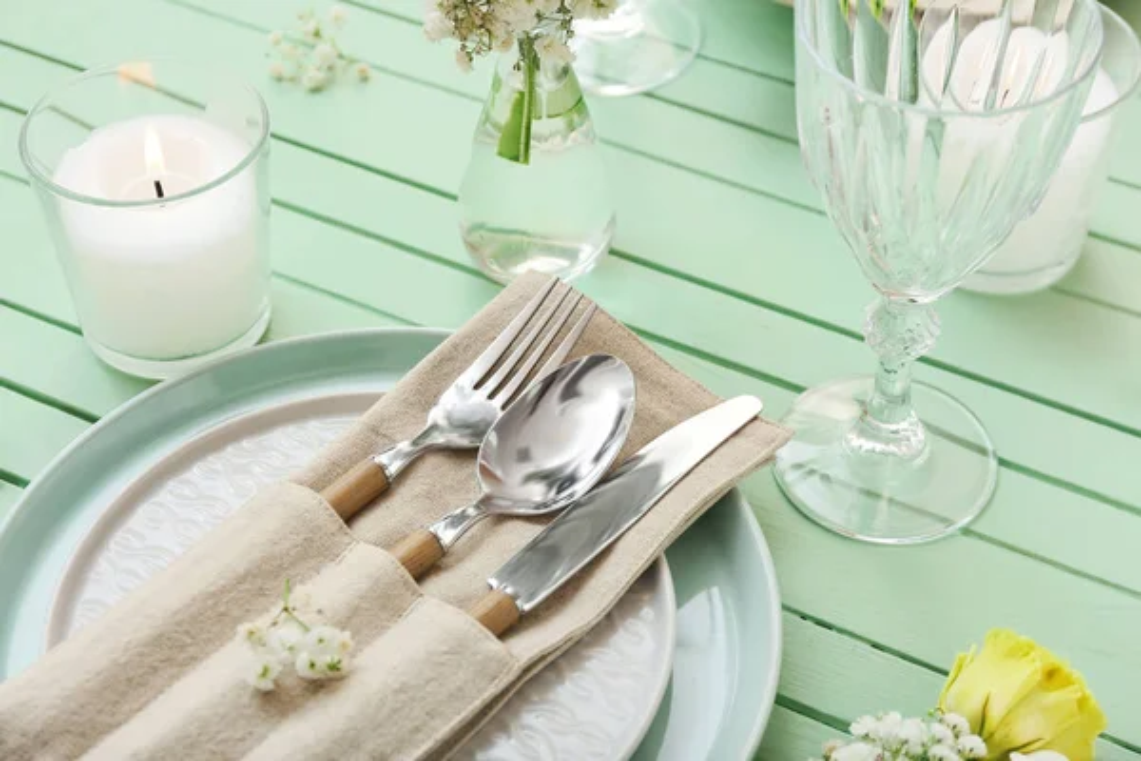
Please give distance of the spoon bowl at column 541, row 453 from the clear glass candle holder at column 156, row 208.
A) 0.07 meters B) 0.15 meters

B

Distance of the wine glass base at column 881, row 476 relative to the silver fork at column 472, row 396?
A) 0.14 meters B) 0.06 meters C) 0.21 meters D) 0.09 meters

A

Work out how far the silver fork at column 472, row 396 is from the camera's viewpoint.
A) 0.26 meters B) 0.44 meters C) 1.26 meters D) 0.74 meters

D

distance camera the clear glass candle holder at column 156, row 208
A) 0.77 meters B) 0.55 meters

A

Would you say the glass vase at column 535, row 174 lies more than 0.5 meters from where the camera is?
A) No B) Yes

B

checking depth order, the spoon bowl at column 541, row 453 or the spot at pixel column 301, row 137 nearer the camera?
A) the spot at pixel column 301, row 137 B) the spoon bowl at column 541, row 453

B

